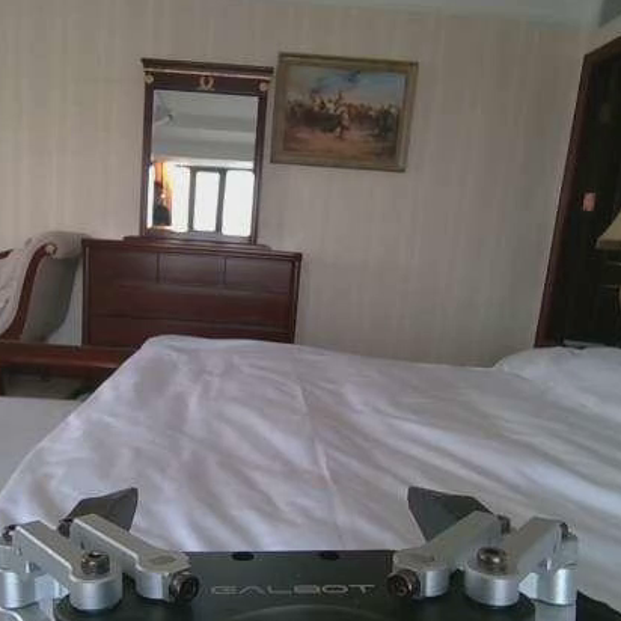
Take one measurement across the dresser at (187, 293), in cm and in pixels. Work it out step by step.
Real span ≈ 113.7 cm
Edge pixels: (83, 293), (297, 293)
Apparent span = 297 − 83 = 214 px
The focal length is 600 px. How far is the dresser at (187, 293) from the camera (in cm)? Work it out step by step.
Depth = focal length × real span / apparent span = 600 × 113.7 / 214 = 318.8 cm
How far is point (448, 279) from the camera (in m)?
3.625
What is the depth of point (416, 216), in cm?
355.0
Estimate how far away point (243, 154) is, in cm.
343.4
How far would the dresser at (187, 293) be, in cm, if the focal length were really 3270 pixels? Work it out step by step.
Depth = focal length × real span / apparent span = 3270 × 113.7 / 214 = 1737.4 cm
